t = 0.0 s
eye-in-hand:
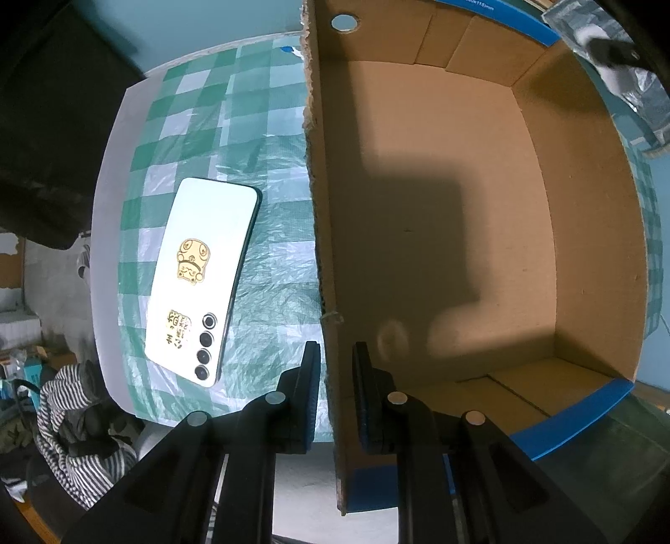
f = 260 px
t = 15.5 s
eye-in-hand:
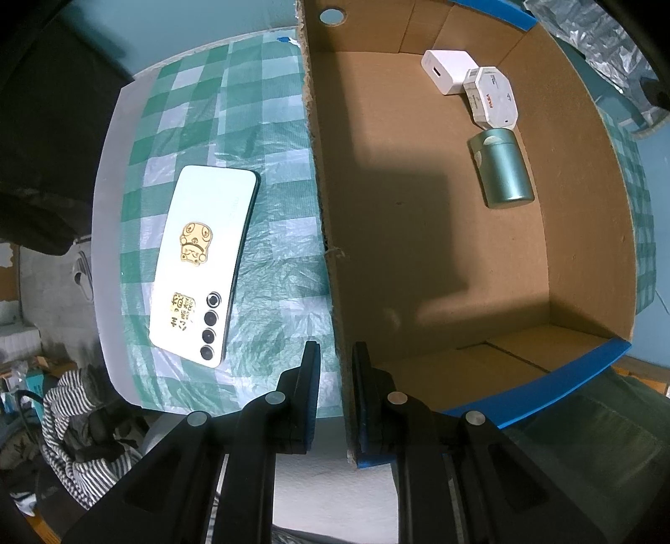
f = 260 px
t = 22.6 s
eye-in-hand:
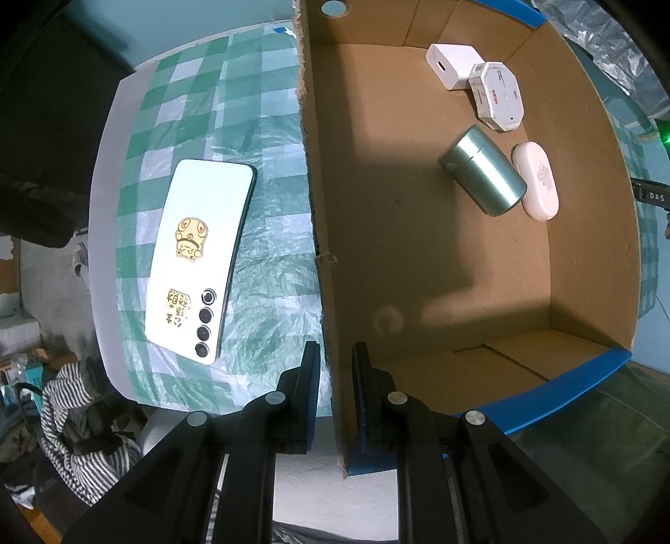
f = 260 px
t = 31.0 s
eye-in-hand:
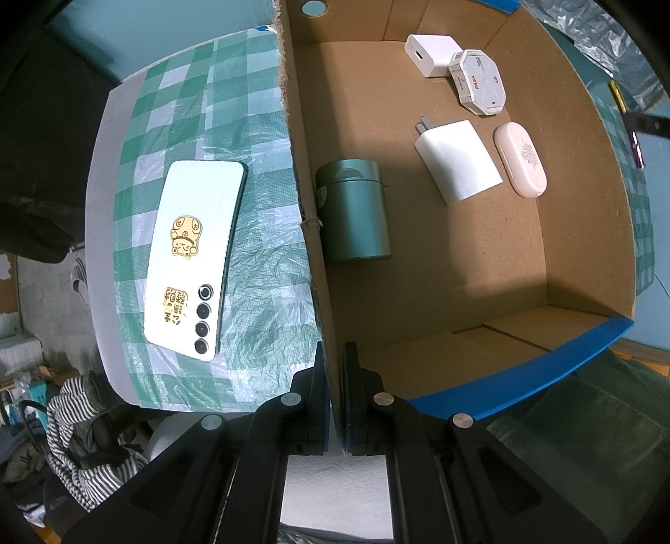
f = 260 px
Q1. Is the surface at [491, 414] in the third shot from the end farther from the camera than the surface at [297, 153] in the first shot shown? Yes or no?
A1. no

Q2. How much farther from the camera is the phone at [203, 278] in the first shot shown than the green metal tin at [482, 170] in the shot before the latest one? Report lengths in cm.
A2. 3.0 centimetres

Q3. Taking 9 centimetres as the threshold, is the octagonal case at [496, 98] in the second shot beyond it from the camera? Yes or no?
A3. yes

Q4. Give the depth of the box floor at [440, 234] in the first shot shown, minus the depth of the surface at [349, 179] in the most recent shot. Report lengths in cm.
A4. 3.8 centimetres

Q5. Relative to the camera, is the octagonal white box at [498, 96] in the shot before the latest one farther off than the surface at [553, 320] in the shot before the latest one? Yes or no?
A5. no

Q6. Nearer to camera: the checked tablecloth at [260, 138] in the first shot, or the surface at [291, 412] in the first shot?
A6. the surface at [291, 412] in the first shot

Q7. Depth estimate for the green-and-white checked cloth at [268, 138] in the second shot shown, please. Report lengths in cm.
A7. 18.2 centimetres

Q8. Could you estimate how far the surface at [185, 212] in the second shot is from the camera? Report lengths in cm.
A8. 17.9 centimetres

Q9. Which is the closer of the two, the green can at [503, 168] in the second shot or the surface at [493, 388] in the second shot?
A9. the surface at [493, 388] in the second shot

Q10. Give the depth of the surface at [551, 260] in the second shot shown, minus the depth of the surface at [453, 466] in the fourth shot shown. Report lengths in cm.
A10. 13.1 centimetres

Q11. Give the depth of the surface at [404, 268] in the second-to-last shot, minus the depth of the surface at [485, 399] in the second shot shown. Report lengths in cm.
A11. 8.4 centimetres

